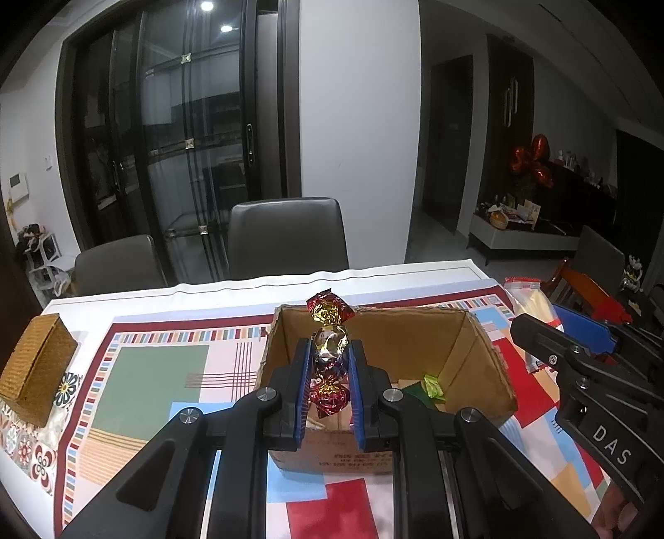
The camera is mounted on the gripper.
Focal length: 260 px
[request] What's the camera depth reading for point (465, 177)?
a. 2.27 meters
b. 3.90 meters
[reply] a
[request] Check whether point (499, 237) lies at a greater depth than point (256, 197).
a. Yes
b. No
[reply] a
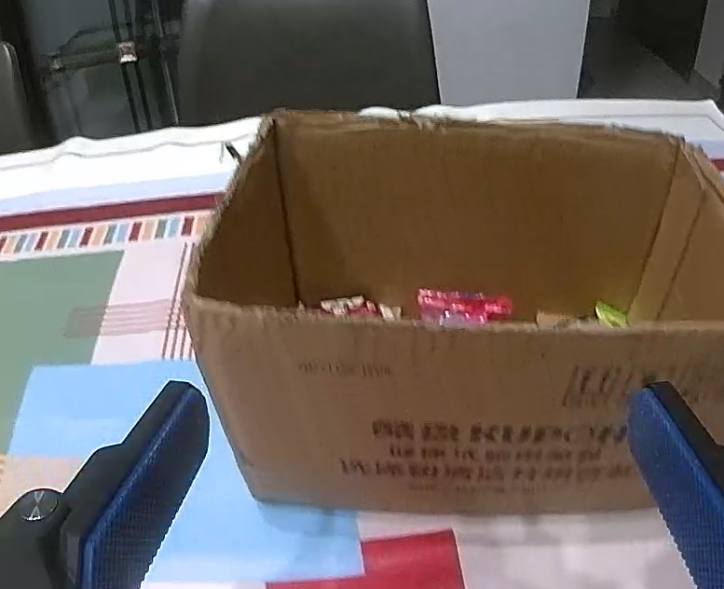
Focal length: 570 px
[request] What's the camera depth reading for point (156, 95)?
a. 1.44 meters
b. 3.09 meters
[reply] a
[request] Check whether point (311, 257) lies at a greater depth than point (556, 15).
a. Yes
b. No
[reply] b
